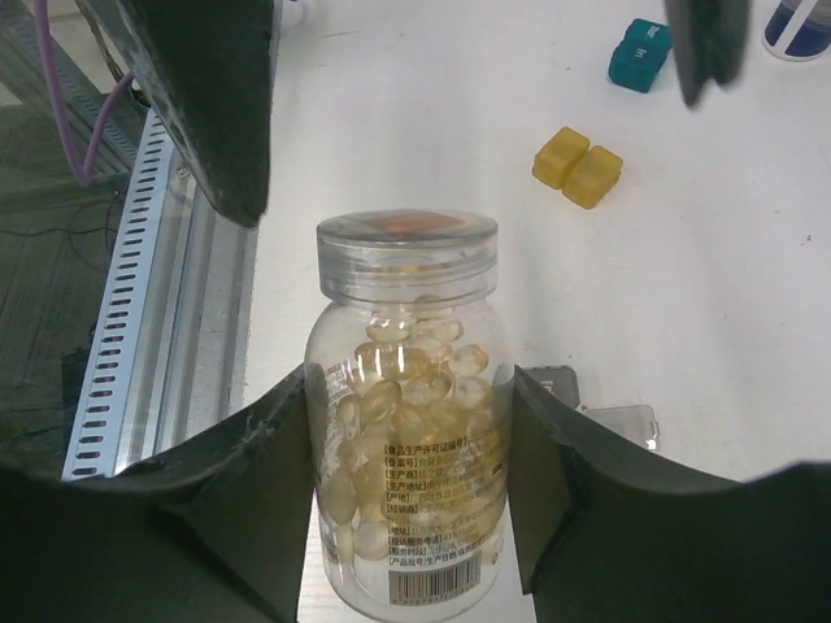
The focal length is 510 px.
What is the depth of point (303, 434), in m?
0.116
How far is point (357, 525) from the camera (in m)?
0.113
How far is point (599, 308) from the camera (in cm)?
35.3
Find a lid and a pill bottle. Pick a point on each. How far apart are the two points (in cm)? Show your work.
Lid: pixel (396, 256), depth ≈ 9.3 cm
Pill bottle: pixel (408, 366), depth ≈ 10.0 cm
Gap across the image ≈ 2.1 cm
Depth gap = 10.0 - 9.3 = 0.7 cm
Straight-line distance = √(gap across the image² + depth gap²) = √(2.1² + 0.7²) = 2.2 cm
